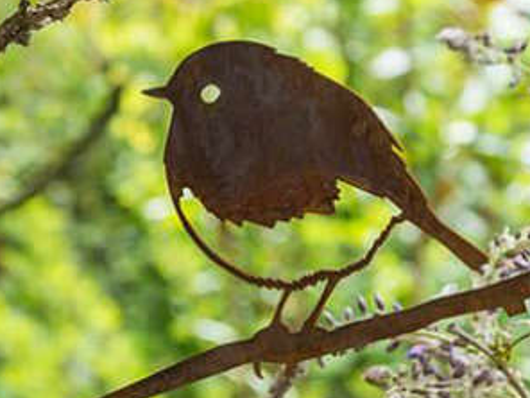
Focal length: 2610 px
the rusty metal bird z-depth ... 111.3 centimetres
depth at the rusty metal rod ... 114.2 centimetres
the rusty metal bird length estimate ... 18.1 centimetres
